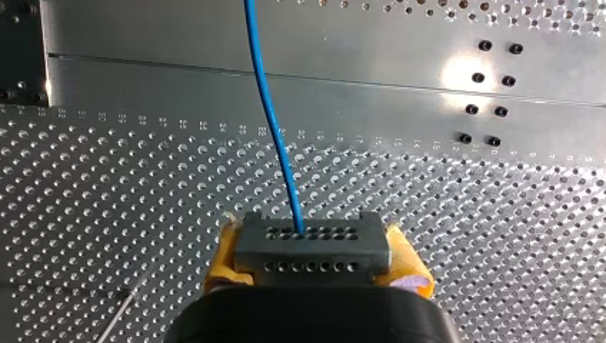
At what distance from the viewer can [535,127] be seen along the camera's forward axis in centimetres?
43.8

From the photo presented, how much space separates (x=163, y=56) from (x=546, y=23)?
0.364 metres

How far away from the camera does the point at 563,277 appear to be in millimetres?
493

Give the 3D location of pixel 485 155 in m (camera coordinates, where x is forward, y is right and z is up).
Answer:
(0.447, 0.187, 0.030)

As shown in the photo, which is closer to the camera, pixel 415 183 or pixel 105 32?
pixel 105 32

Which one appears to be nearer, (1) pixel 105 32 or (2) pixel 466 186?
(1) pixel 105 32

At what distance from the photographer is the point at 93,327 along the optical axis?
0.510 metres

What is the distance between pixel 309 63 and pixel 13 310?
0.442 metres

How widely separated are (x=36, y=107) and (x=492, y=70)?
1.477 feet

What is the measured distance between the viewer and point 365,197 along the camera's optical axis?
0.461 meters

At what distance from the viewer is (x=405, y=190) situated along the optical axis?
1.505 feet

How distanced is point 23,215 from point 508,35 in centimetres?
52.9

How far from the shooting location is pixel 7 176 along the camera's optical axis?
17.75 inches

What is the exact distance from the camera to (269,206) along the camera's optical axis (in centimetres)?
46.4

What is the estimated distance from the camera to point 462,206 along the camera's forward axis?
0.468m

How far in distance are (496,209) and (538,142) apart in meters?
0.081

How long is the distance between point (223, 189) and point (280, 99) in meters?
0.113

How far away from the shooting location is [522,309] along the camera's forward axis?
0.506 metres

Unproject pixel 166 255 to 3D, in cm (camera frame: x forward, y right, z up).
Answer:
(48.2, -15.5, -8.0)

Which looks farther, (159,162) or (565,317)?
(565,317)

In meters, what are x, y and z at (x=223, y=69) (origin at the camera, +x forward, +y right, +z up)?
(0.419, -0.079, 0.111)
